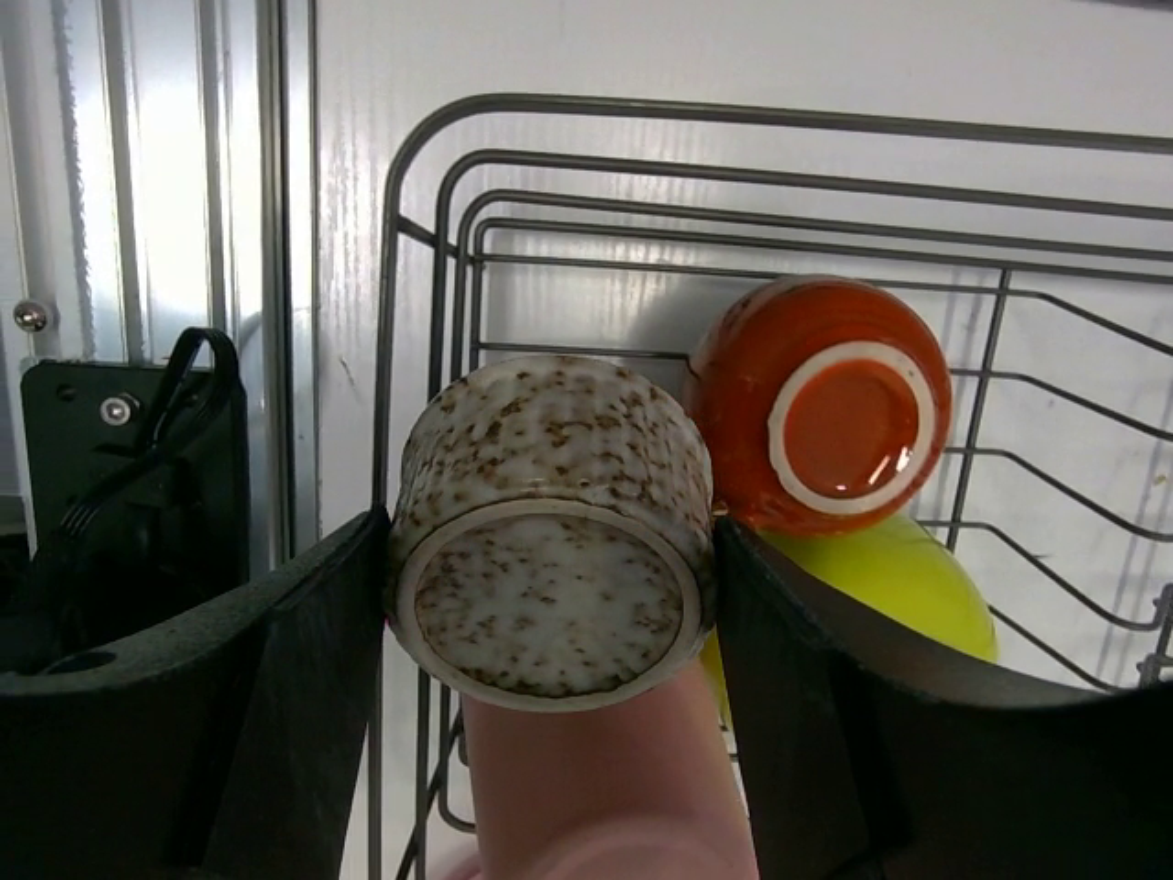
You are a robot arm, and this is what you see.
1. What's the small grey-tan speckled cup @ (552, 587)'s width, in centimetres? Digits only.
5.8
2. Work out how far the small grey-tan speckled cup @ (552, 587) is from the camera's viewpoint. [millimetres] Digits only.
132
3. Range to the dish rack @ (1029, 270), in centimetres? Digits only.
28.3
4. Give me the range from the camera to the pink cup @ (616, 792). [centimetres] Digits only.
15.1
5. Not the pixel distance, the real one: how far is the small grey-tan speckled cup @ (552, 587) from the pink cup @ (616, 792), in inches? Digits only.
2.1
